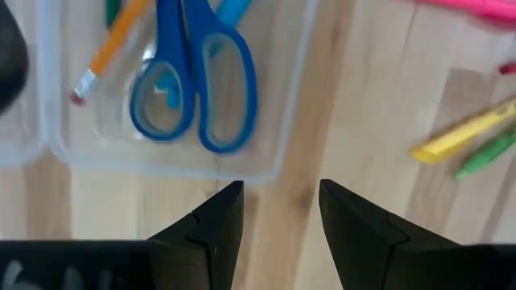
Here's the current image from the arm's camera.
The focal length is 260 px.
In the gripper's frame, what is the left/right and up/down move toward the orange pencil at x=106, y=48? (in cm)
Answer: Left by 9.1 centimetres; up by 5.8 centimetres.
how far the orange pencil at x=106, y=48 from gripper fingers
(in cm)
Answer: Approximately 11.8 centimetres.
